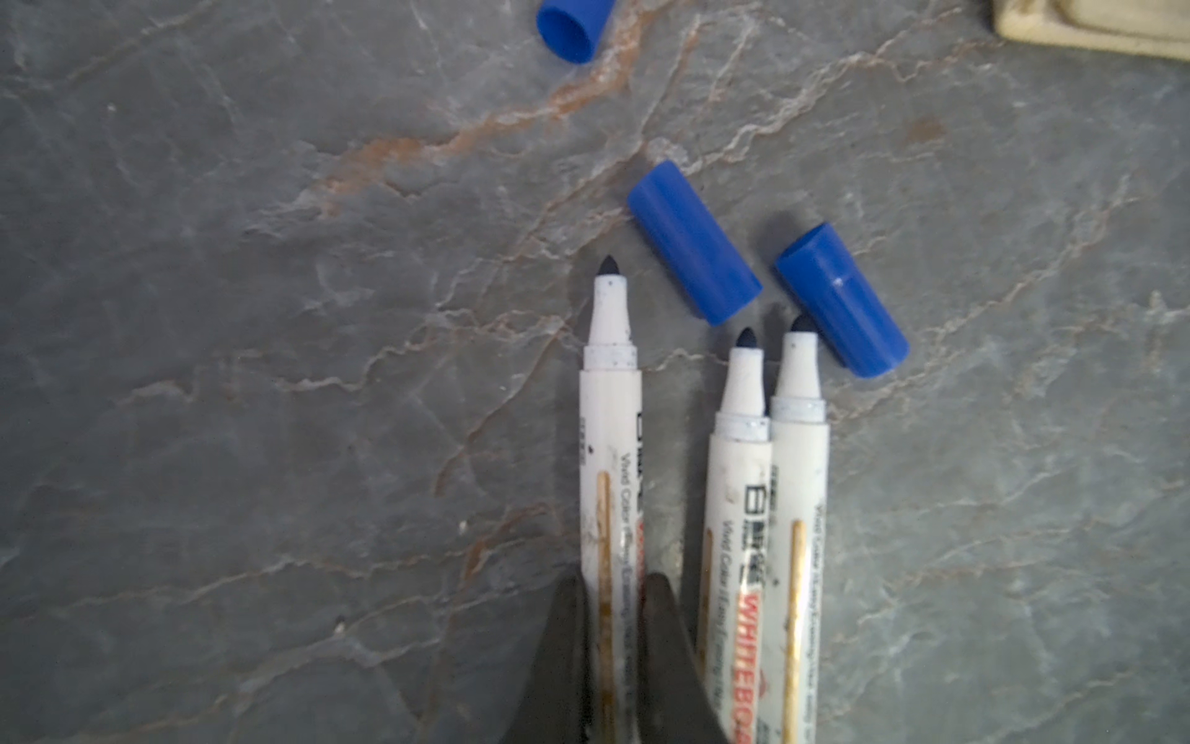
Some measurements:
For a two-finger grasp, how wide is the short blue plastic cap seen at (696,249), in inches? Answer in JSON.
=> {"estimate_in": 0.5}
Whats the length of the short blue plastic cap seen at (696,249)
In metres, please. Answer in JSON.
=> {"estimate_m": 0.034}
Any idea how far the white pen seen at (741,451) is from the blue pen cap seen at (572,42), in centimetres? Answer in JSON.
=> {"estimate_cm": 9.4}
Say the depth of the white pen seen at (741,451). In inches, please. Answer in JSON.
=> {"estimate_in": 3.6}
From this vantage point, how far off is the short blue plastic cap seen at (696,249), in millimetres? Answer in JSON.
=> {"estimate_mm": 91}
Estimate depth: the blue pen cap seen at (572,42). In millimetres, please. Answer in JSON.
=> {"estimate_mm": 95}
